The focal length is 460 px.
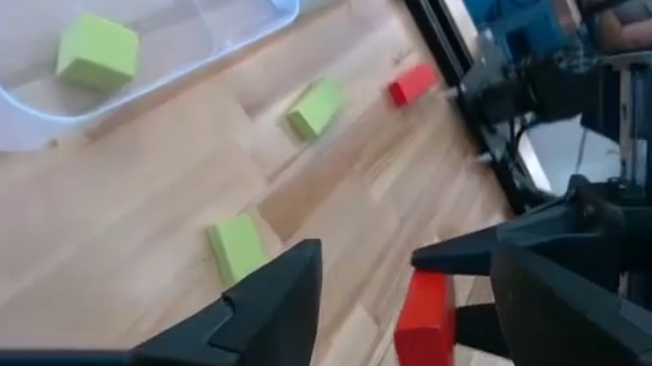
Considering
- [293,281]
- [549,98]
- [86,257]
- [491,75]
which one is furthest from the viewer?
[491,75]

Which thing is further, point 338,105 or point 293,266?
point 338,105

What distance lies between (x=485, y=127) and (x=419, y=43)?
0.148 m

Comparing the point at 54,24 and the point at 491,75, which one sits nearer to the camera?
the point at 54,24

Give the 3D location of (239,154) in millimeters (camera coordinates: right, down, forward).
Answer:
(-62, -21, 346)

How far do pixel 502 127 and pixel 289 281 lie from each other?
2.030ft

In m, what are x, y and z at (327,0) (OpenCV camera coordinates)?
(0.002, -0.161, 0.406)

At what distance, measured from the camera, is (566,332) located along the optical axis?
0.072 meters

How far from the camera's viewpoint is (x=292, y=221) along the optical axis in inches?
14.40

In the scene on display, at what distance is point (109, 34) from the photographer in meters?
0.266

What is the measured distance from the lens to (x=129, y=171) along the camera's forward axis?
0.287m

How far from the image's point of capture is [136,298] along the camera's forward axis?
0.273 metres

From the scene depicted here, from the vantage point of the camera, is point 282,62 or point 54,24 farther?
point 282,62

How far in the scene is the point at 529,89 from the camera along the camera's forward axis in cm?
57.0

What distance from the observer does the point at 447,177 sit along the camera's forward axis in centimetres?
55.0

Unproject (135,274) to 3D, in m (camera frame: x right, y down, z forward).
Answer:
(-0.109, 0.053, 0.275)

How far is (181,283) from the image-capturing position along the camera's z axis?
292 millimetres

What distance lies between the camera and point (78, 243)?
259 mm

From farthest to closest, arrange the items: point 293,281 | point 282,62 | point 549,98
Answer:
point 549,98
point 282,62
point 293,281

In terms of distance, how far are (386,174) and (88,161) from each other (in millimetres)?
277

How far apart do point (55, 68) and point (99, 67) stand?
3.1cm

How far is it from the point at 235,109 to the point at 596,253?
0.264 metres

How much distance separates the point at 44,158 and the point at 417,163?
14.10 inches
